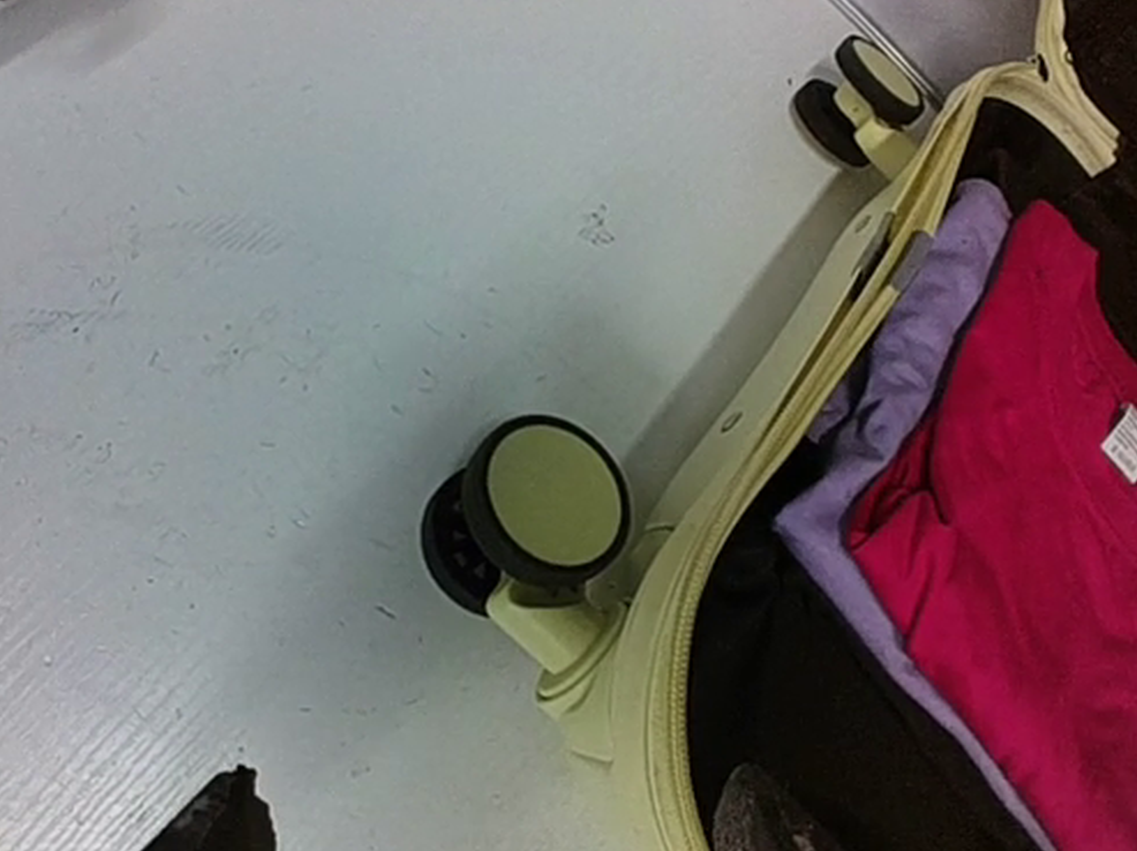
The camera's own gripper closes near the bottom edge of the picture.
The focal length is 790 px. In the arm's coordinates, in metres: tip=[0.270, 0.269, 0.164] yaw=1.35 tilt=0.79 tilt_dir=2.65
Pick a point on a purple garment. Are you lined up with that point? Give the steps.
Purple garment: pixel (907, 356)
Where the gripper would land if lowered vertically: (356, 714)
Offset right in the image ~ 0.200 m
Offset up in the image ~ 0.124 m
Image right, in the arm's axes = (cos(yaw), sin(yaw)) = (cos(1.35), sin(1.35)) = (0.219, 0.976)
Image up, in the arm's axes = (-sin(yaw), cos(yaw)) = (-0.976, 0.219)
Move = offset right * image right + offset up * image up = 0.200 * (0.219, 0.976) + 0.124 * (-0.976, 0.219) = (-0.077, 0.222) m
Target = tip + move = (0.270, 0.269) + (-0.077, 0.222) = (0.193, 0.491) m
Length of the move = sqrt((-0.077)**2 + 0.222**2) = 0.235 m
Lined up (within 0.02 m)? 0.235 >= 0.02, so no
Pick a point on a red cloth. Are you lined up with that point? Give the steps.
Red cloth: pixel (1062, 596)
Where the gripper would land if lowered vertically: (356, 714)
Offset right in the image ~ 0.263 m
Offset up in the image ~ 0.024 m
Image right, in the arm's axes = (cos(yaw), sin(yaw)) = (cos(1.35), sin(1.35)) = (0.219, 0.976)
Image up, in the arm's axes = (-sin(yaw), cos(yaw)) = (-0.976, 0.219)
Move = offset right * image right + offset up * image up = 0.263 * (0.219, 0.976) + 0.024 * (-0.976, 0.219) = (0.034, 0.262) m
Target = tip + move = (0.270, 0.269) + (0.034, 0.262) = (0.304, 0.531) m
Length of the move = sqrt(0.034**2 + 0.262**2) = 0.264 m
Lined up (within 0.02 m)? 0.264 >= 0.02, so no
